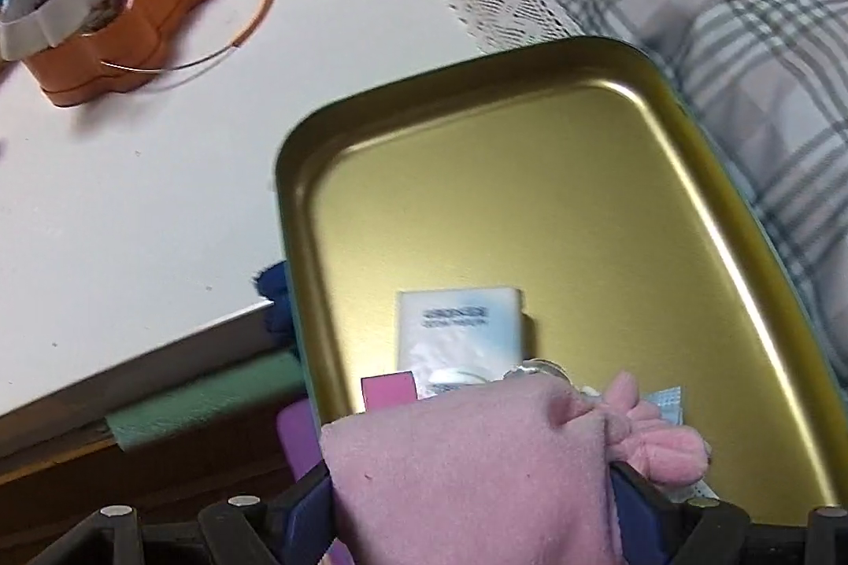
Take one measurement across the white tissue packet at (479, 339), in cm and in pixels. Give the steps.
Real span ~ 4.8 cm
Edge pixels: (398, 345), (523, 337)
Apparent span = sqrt((523 - 398)**2 + (345 - 337)**2) = 125 px
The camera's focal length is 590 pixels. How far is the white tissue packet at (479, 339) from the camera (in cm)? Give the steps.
Distance from the camera = focal length * real span / apparent span = 590 * 4.8 / 125 = 22.7 cm
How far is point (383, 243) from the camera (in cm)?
27.5
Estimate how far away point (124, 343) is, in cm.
27.9
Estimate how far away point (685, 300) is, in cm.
25.3
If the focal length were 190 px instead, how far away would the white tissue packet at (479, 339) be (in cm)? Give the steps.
Distance from the camera = focal length * real span / apparent span = 190 * 4.8 / 125 = 7.3 cm
